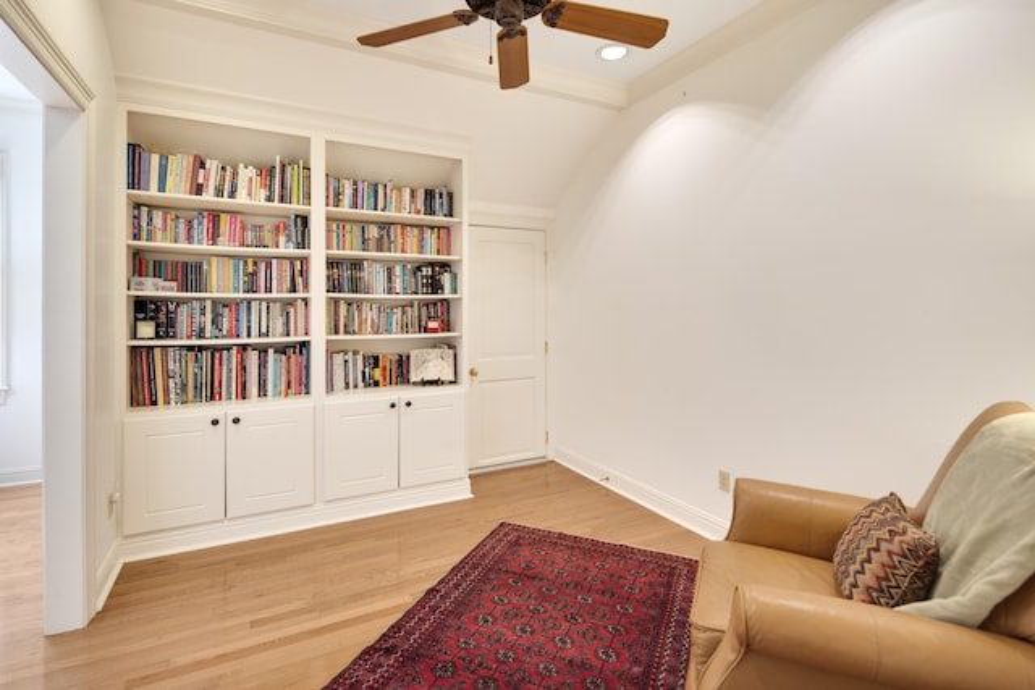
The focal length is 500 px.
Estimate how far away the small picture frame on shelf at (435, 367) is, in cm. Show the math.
Edge pixels: (409, 364), (456, 364)
True size ≈ 32.6 cm
Size in pixels = 456 - 409 = 47 px
Depth = focal length * true size / size in pixels = 500 * 32.6 / 47 = 346.8 cm
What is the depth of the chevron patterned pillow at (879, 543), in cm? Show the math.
Edge pixels: (891, 492), (891, 608)
True size ≈ 30.7 cm
Size in pixels = 608 - 492 = 116 px
Depth = focal length * true size / size in pixels = 500 * 30.7 / 116 = 132.3 cm
